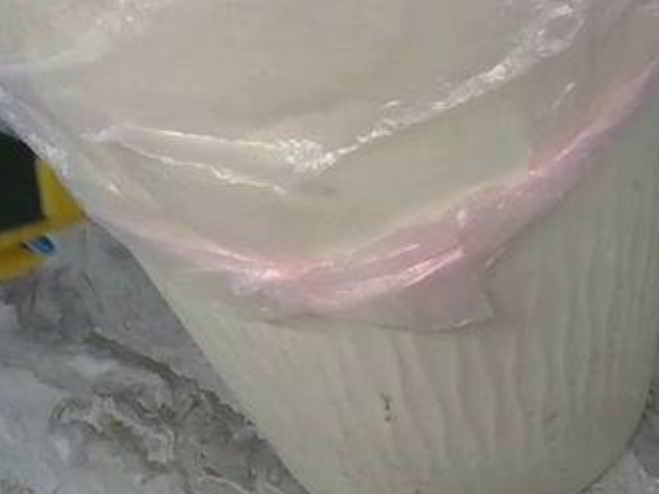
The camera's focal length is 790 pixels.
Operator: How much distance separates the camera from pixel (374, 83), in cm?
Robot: Approximately 17.3 cm.
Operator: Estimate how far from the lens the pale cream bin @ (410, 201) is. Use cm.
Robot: Roughly 20.7 cm.
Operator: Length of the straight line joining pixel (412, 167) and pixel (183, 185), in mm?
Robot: Straight line: 59 mm.
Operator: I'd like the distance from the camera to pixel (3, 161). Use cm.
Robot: About 35.3 cm.
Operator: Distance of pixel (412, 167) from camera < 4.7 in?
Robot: No.
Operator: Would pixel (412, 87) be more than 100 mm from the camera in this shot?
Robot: Yes.
